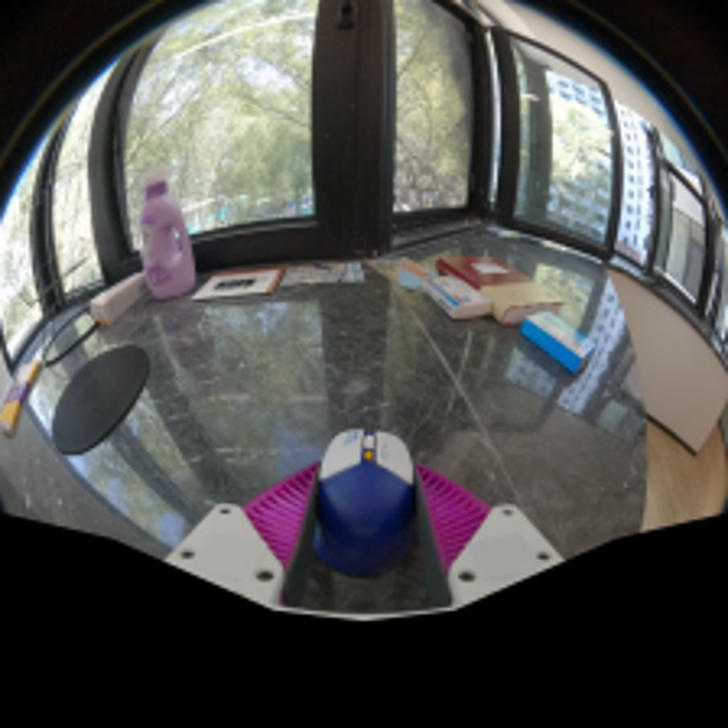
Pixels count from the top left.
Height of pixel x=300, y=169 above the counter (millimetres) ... 204
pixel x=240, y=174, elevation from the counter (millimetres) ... 212
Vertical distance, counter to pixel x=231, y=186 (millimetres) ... 188
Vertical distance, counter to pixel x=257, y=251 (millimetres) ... 35
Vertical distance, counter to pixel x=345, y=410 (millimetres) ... 0
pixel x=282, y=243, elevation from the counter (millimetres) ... 48
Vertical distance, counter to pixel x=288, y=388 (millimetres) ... 0
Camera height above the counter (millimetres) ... 191
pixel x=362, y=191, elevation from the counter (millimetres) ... 149
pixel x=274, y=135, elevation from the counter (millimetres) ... 294
